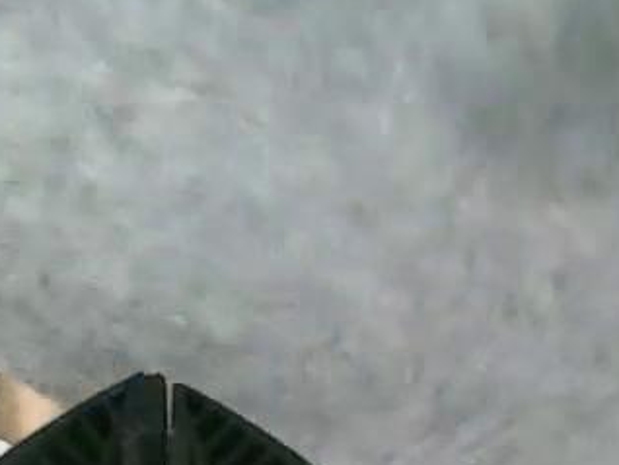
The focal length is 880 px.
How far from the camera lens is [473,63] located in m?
0.176

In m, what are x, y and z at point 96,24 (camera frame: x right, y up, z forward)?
(-0.042, 0.041, 0.172)

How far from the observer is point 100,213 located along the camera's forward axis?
0.194m

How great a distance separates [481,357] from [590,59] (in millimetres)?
75

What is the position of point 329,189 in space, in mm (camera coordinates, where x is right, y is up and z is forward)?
(4, 9, 191)

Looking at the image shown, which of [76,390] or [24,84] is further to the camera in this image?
[76,390]

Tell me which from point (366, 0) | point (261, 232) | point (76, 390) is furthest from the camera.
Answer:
point (76, 390)

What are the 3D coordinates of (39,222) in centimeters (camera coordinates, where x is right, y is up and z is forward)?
(-6.2, 0.2, 19.6)

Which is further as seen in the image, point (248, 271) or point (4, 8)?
point (248, 271)

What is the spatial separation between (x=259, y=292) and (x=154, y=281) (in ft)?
0.082

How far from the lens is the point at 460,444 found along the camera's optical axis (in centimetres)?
22.8

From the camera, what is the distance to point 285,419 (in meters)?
0.225

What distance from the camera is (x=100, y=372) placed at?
21.8cm

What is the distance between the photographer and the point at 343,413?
0.224 metres

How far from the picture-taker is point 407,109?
181mm

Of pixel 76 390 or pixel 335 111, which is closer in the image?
pixel 335 111

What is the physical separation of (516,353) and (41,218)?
0.379 feet

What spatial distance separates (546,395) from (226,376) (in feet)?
0.256

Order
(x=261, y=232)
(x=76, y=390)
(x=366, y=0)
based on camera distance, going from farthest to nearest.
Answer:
(x=76, y=390) > (x=261, y=232) > (x=366, y=0)

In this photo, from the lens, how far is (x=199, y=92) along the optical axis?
179 mm

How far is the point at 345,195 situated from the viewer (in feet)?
0.627

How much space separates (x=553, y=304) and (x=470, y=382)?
0.094 ft

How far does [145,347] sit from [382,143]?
7.9 centimetres
